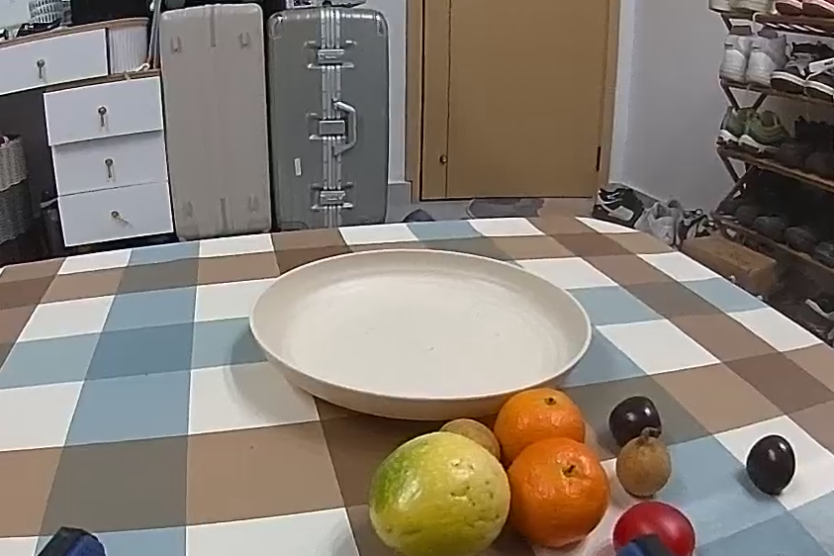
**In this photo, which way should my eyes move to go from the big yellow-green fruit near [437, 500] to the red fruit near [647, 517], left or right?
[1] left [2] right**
[2]

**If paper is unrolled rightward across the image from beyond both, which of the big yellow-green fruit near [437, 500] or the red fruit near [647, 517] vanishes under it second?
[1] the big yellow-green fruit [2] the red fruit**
[2]

